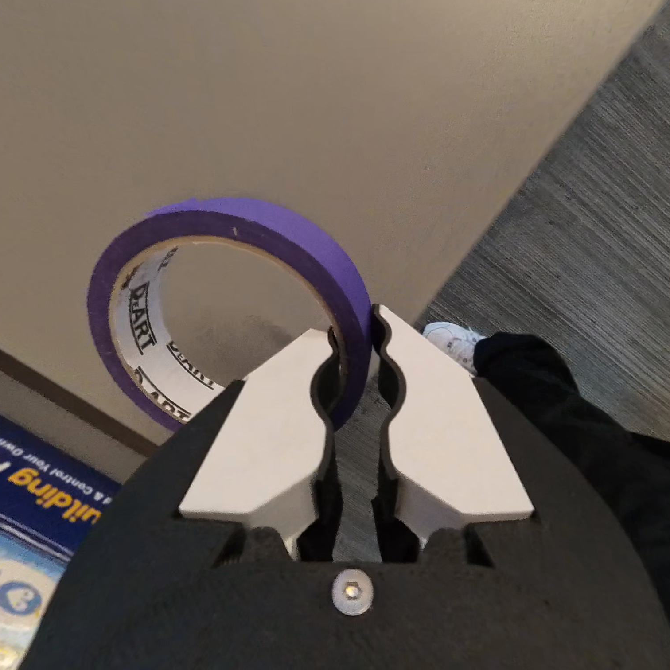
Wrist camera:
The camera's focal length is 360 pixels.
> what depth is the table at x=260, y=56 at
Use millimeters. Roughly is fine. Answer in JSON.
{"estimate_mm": 160}
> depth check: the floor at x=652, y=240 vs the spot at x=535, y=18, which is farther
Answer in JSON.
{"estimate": "floor at x=652, y=240"}
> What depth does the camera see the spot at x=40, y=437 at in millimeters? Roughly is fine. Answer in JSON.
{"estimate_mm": 243}
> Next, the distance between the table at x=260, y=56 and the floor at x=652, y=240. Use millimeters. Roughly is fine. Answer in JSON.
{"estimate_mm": 1089}
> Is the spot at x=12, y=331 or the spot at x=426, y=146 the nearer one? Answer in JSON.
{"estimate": "spot at x=426, y=146"}
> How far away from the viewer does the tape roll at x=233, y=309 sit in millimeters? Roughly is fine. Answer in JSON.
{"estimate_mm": 182}
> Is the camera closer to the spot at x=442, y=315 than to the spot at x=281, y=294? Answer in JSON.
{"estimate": false}
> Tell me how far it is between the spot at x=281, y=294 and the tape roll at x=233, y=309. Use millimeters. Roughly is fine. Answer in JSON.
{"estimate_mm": 25}
